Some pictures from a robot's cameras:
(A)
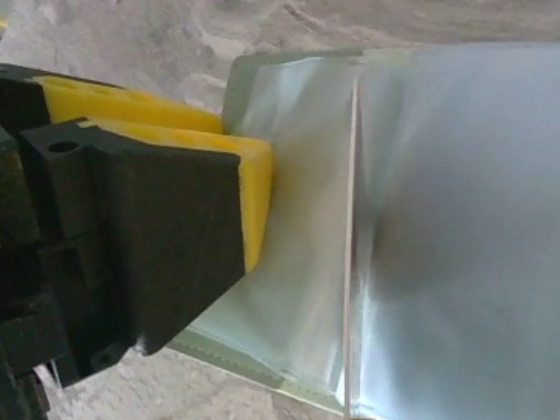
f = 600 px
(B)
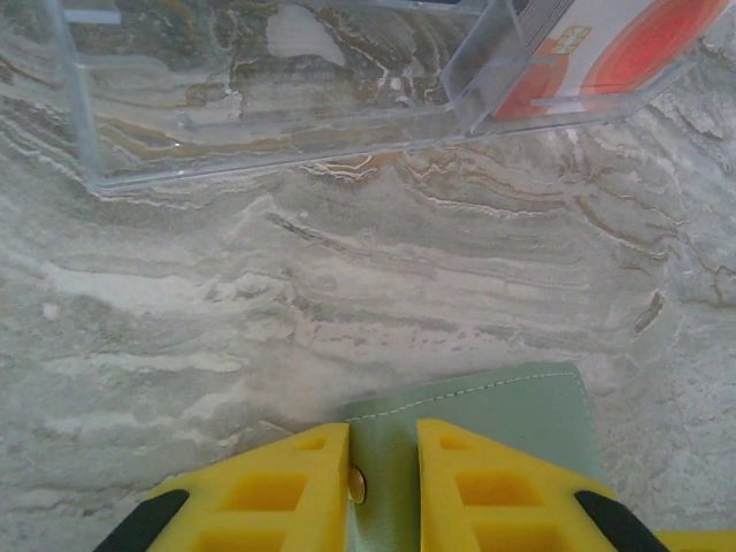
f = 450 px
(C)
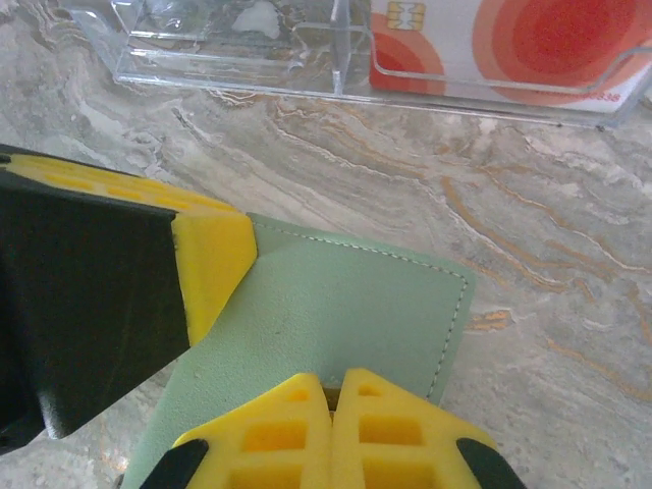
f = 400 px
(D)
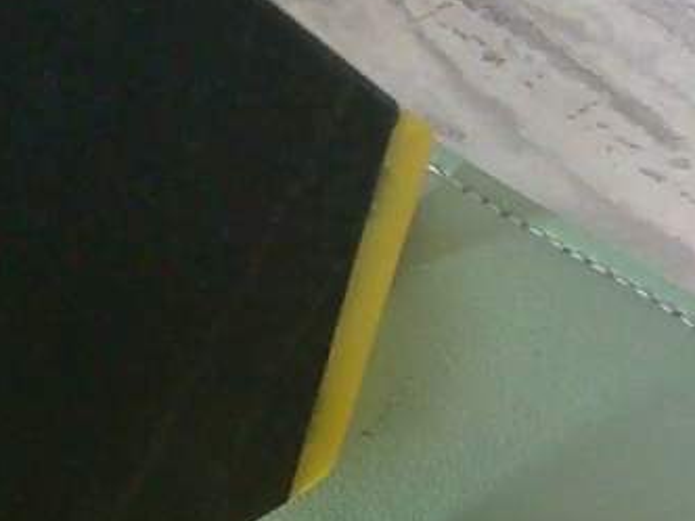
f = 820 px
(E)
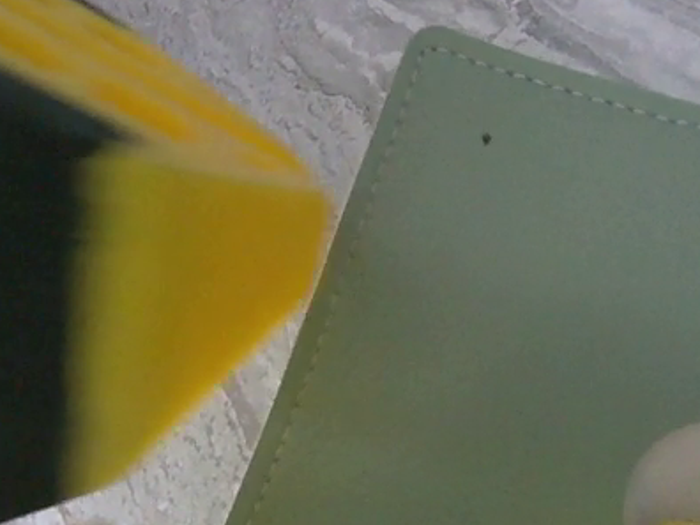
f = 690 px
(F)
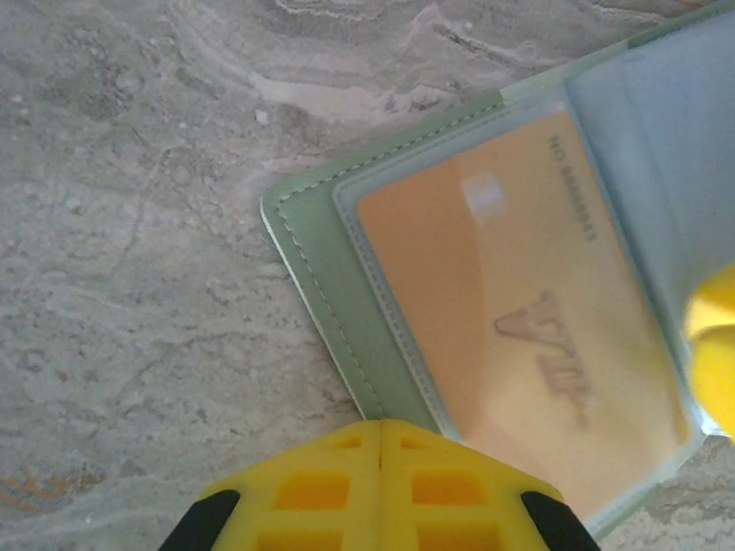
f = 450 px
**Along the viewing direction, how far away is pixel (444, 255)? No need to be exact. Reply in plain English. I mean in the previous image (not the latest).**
The distance from the camera to pixel (444, 255) is 11 centimeters.

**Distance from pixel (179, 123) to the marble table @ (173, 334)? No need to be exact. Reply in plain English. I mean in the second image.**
The marble table @ (173, 334) and pixel (179, 123) sit about 5 centimeters from each other.

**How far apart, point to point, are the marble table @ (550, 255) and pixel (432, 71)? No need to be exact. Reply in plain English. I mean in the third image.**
distance from the marble table @ (550, 255) to pixel (432, 71) is roughly 7 centimeters

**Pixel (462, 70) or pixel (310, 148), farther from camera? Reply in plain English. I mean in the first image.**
Of pixel (462, 70) and pixel (310, 148), the one farther from the camera is pixel (310, 148).

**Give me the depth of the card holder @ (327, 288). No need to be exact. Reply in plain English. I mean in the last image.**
From the look of it, the card holder @ (327, 288) is 9 centimeters from the camera.

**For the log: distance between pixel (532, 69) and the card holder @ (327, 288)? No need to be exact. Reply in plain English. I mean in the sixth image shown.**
Measured point to point, pixel (532, 69) and the card holder @ (327, 288) are 7 centimeters apart.

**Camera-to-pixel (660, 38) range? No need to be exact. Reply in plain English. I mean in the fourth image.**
The camera depth at pixel (660, 38) is 11 centimeters.

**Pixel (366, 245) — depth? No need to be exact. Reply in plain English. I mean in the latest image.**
Relative to the camera, pixel (366, 245) sits at a depth of 9 centimeters.

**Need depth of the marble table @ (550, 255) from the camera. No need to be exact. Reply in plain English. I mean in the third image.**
The distance between the lens and the marble table @ (550, 255) is 13 centimeters.

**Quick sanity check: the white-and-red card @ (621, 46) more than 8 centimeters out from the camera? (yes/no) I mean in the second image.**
Yes

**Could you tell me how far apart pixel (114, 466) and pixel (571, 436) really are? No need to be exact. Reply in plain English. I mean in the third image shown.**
The 3D distance between pixel (114, 466) and pixel (571, 436) comes to 14 centimeters.

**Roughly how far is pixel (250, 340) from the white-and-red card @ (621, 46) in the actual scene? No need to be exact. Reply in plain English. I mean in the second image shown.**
The distance of pixel (250, 340) from the white-and-red card @ (621, 46) is about 14 centimeters.

